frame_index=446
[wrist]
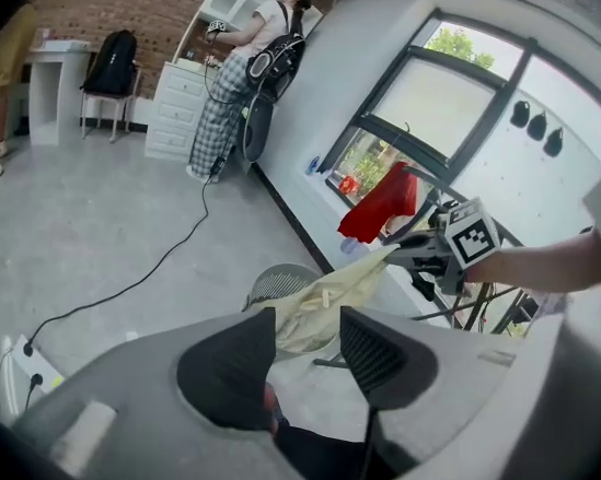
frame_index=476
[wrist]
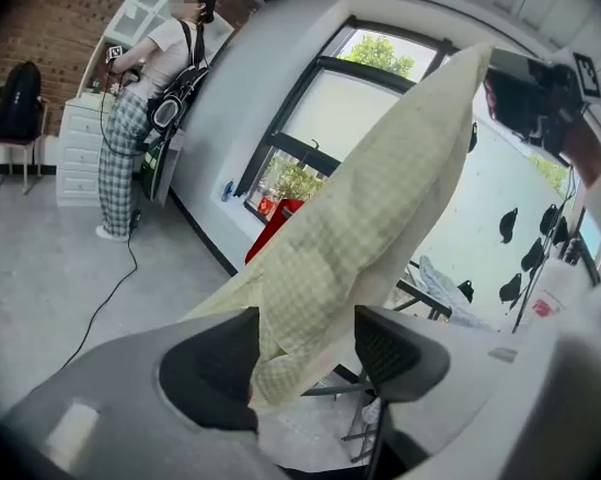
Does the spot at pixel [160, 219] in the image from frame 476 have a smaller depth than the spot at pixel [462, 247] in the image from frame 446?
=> no
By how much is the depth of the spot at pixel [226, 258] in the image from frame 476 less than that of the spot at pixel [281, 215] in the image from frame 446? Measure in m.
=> 0.211 m
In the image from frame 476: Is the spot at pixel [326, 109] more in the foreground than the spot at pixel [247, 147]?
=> yes
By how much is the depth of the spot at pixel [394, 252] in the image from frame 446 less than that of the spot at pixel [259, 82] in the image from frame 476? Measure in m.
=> 0.674 m
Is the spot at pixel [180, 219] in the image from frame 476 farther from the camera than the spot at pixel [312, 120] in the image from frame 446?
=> yes
